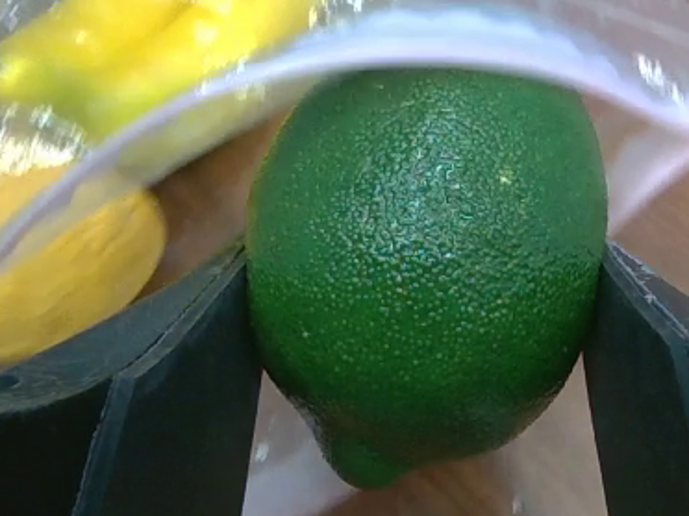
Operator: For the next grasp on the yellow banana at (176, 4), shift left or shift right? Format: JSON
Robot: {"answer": "left"}
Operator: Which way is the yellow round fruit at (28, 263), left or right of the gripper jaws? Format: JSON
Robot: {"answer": "left"}
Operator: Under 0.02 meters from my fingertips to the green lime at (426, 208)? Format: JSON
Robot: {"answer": false}
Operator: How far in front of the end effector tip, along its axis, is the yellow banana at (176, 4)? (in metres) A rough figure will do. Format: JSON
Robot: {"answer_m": 0.09}
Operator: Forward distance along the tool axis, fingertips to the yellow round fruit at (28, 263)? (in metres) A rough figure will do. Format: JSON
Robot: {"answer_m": 0.01}
